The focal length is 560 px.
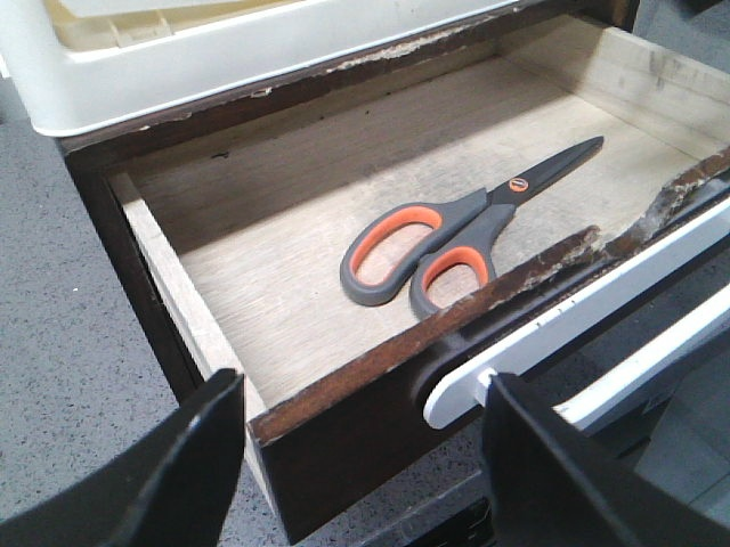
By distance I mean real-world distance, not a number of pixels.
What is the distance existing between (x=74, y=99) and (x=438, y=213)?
0.19 metres

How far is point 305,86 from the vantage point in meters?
0.26

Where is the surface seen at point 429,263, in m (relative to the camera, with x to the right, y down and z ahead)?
(0.033, 0.007, 0.292)

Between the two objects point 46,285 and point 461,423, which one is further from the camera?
point 46,285

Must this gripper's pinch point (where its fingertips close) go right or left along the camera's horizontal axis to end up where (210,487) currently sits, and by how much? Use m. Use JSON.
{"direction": "left", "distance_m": 0.025}

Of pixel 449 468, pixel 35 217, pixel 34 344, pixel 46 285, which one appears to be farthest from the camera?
pixel 35 217

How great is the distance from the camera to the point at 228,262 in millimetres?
293

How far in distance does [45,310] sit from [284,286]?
0.26 metres

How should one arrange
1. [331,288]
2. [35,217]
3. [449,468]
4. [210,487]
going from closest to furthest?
[210,487] → [331,288] → [449,468] → [35,217]

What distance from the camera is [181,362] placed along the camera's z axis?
1.008 ft

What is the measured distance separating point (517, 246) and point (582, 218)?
0.152 feet

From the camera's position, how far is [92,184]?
228 millimetres

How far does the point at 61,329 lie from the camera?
424 mm

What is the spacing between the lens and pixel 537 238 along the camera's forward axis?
314 millimetres

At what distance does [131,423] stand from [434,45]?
0.29m

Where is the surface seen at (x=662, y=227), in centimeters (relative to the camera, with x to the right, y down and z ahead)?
(11.9, -0.9, 22.9)

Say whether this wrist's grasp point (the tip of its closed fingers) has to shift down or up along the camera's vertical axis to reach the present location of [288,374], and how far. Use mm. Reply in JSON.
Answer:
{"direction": "down", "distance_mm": 22}

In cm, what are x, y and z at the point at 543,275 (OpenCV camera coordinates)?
(6.0, 0.8, 19.1)

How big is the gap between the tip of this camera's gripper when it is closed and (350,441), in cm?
6.6

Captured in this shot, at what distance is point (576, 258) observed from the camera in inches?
7.79

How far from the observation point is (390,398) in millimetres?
176

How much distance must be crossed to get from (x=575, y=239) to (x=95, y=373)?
337 mm

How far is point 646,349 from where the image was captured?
7.82 inches

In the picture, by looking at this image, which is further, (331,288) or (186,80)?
(331,288)

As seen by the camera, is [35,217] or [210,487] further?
[35,217]

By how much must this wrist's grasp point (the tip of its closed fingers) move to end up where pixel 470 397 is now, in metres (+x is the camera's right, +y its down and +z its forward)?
(0.037, 0.018, 0.081)

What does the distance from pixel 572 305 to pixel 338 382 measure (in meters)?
0.10
